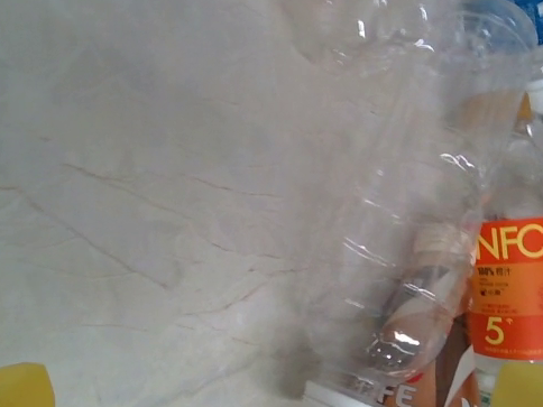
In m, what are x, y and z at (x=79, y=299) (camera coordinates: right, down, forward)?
(-0.062, 0.031, 0.140)

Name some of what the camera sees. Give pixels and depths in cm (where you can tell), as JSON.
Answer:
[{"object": "clear unlabelled bottle", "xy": [382, 275]}, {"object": "orange NFC-labelled bottle", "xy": [511, 297], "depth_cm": 23.2}]

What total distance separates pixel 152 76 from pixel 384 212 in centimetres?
13.8

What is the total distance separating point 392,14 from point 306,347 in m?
0.144

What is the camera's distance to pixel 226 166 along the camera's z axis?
0.577ft

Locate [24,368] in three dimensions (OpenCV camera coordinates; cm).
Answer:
(-4.8, 3.2, 8.4)

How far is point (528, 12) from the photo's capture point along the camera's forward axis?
0.254 m

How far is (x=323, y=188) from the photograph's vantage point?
0.686ft

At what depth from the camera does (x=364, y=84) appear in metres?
0.228

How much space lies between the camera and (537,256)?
229 mm

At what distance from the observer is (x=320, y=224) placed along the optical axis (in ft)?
0.681

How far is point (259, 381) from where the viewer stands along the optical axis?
184 mm

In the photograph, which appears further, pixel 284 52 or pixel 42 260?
pixel 284 52

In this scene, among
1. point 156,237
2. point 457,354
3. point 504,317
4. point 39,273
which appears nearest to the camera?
point 39,273

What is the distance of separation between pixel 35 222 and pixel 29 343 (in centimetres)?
3.7

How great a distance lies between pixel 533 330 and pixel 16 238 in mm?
242

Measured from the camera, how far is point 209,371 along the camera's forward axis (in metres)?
0.169

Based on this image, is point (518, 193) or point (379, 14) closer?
point (379, 14)
